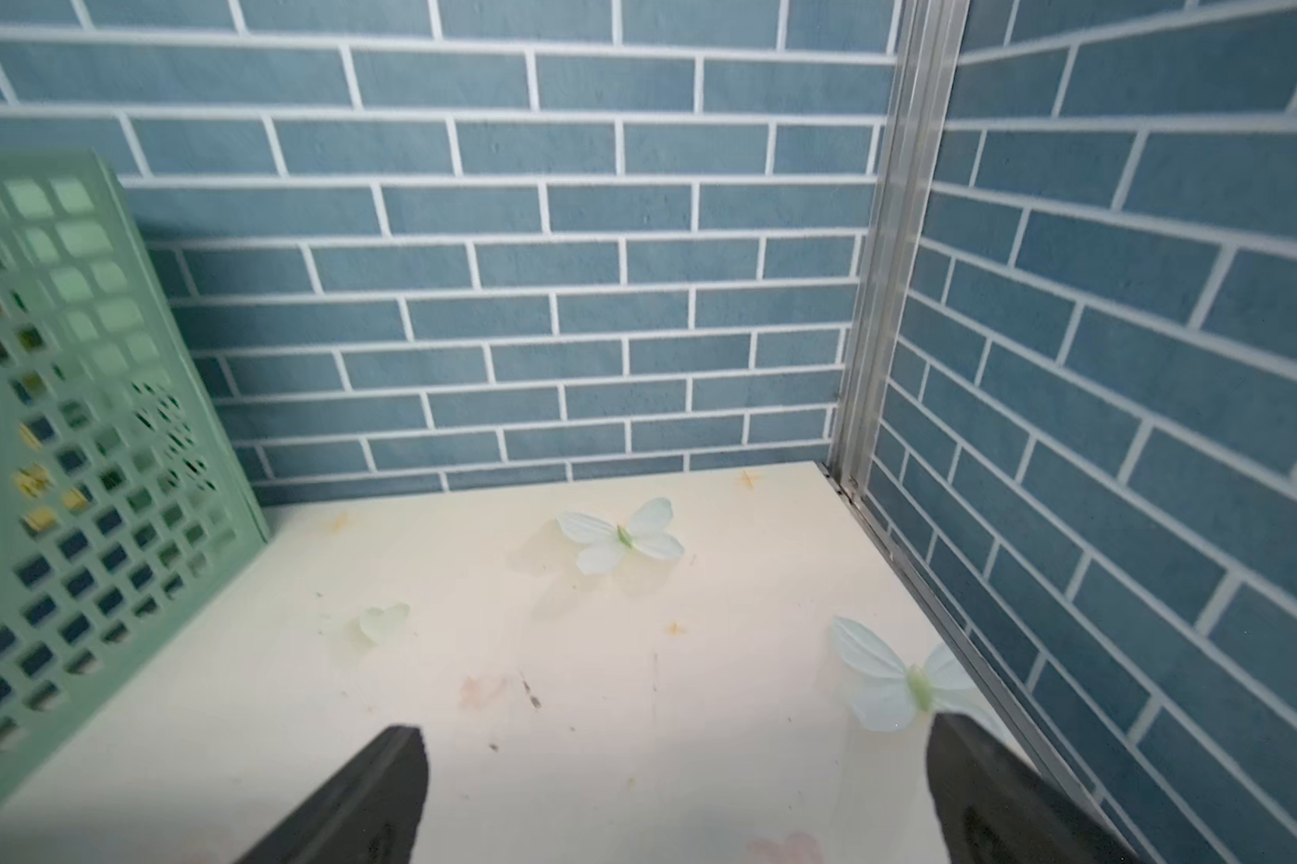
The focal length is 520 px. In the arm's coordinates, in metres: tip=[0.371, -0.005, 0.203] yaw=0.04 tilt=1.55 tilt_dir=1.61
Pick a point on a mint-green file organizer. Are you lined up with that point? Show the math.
Mint-green file organizer: pixel (68, 441)
Where the gripper would land, going straight down: below the image
Gap right in the image ≈ -0.360 m
Gap up in the image ≈ 0.217 m
Image right, in the arm's axes = (cos(yaw), sin(yaw)) = (cos(0.04), sin(0.04)) = (0.999, 0.040)
Image up, in the arm's axes = (-sin(yaw), cos(yaw)) = (-0.040, 0.999)
Move = gap right · image right + gap up · image up = -0.360 · (0.999, 0.040) + 0.217 · (-0.040, 0.999) = (-0.368, 0.202) m
New position = tip + move = (0.371, -0.005) + (-0.368, 0.202) = (0.003, 0.197) m
Distance to move = √((-0.368)² + 0.202²) = 0.420 m
Lined up (within 0.02 m)? 0.420 ≥ 0.02, so no
